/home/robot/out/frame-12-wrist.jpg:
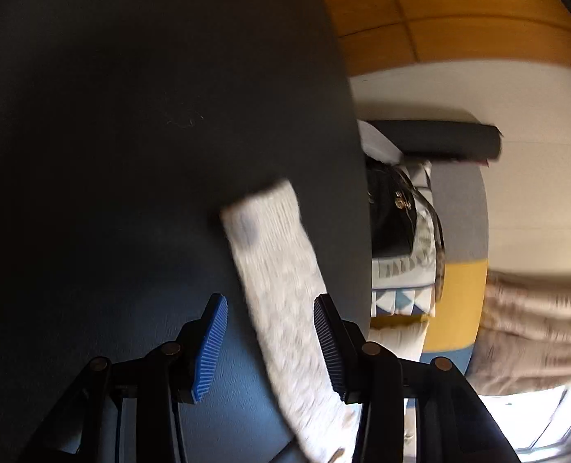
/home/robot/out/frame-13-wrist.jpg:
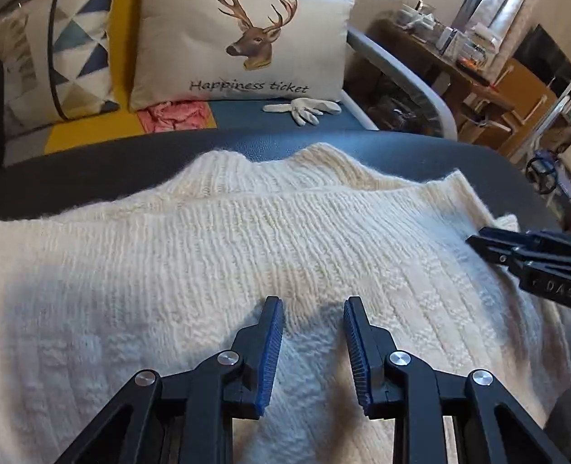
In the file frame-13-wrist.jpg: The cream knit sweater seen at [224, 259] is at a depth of 0.13 m.
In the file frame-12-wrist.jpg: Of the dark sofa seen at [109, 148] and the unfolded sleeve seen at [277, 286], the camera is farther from the unfolded sleeve.
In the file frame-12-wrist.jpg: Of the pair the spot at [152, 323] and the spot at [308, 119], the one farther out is the spot at [308, 119].
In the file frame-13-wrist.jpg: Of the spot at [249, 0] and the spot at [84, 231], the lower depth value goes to the spot at [84, 231].
